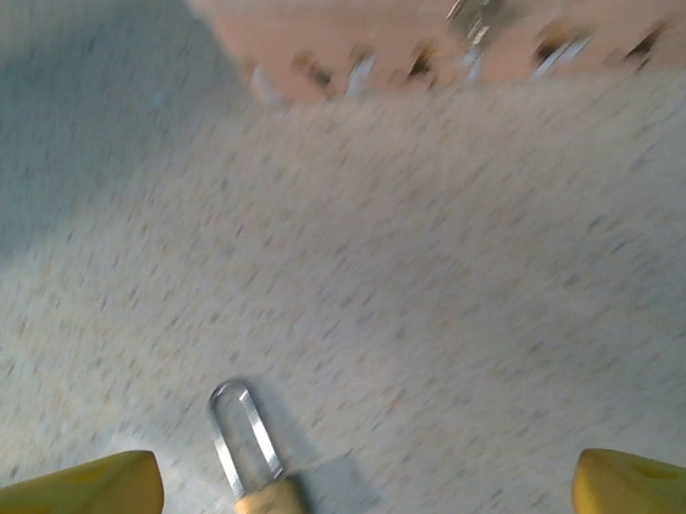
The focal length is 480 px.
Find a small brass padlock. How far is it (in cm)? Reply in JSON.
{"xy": [272, 512], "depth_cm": 22.0}
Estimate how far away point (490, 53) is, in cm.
22.8
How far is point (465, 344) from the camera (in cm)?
23.2
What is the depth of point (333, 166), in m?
0.258
